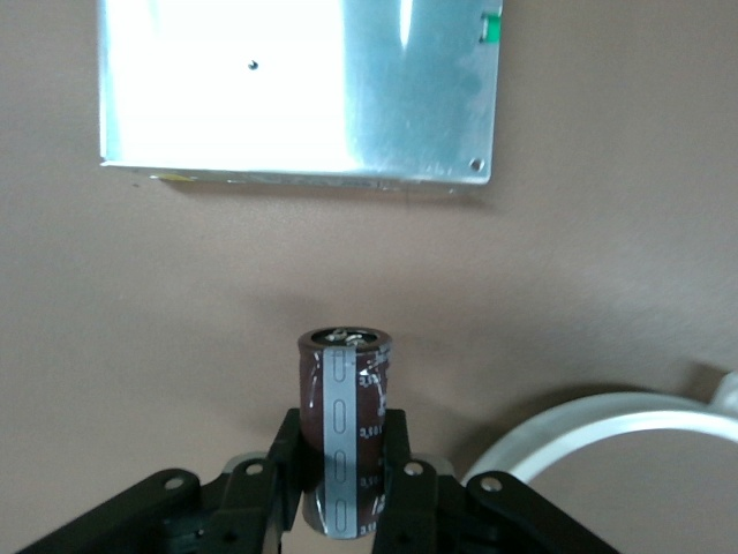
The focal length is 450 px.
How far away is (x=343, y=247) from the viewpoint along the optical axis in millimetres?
188

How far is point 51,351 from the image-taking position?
19.5cm

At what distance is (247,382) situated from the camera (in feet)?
0.64

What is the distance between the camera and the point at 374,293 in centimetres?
19.0

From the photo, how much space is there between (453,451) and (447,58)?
157mm

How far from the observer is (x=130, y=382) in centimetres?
19.6

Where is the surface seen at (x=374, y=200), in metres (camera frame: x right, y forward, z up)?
(0.001, 0.186, 0.034)

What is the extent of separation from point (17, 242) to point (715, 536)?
1.088 ft

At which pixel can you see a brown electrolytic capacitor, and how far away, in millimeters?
(347, 369), 132 millimeters

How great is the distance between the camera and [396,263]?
188 mm

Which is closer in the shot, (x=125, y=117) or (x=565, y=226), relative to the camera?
(x=125, y=117)

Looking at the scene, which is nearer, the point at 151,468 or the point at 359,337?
the point at 359,337

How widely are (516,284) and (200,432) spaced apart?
152 millimetres

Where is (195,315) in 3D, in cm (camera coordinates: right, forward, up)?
(-7.6, 19.2, -1.5)

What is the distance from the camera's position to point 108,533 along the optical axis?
9.2 cm

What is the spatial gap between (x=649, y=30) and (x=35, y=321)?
28.4 cm

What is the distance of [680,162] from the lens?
0.597 feet

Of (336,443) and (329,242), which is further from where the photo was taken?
(329,242)
